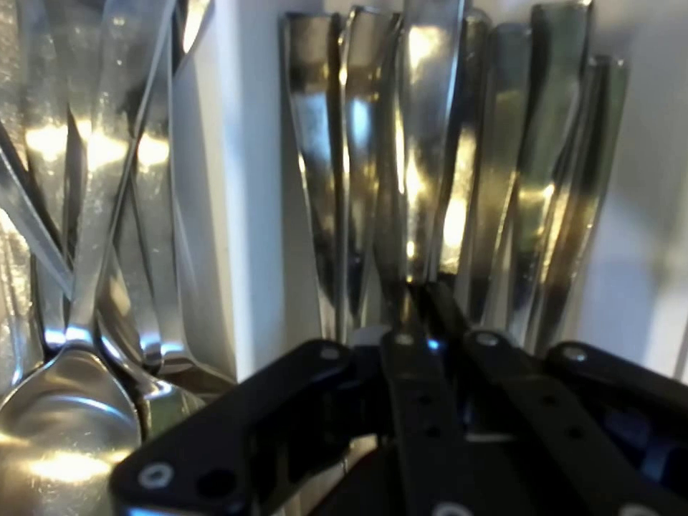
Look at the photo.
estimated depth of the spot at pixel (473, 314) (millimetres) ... 179
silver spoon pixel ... (425, 144)
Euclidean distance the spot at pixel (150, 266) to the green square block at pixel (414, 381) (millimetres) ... Not in the image
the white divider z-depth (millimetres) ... 142
